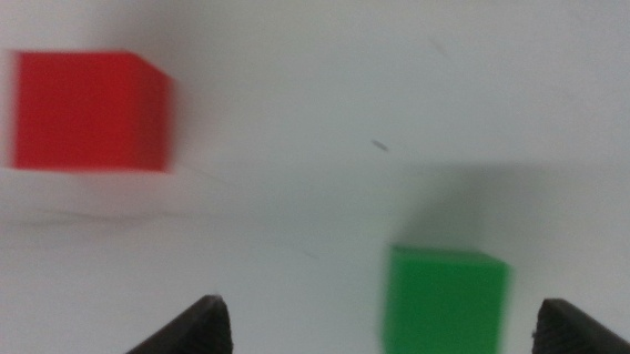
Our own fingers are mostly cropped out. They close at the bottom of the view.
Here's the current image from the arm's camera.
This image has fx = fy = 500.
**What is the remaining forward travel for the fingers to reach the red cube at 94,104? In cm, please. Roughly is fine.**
Only counting the approach direction, the red cube at 94,104 is forward of the fingertip plane by 9 centimetres.

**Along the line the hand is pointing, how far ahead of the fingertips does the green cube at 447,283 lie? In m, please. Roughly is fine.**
Measured along the approach axis, the fingertips are short of the green cube at 447,283 by 0.09 metres.

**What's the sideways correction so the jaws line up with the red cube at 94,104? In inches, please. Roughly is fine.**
Measured left/right from the fingertips, the red cube at 94,104 sits 4 inches to the left.

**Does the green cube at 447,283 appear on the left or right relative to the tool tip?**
To grasp the green cube at 447,283, the jaws have to slide right.

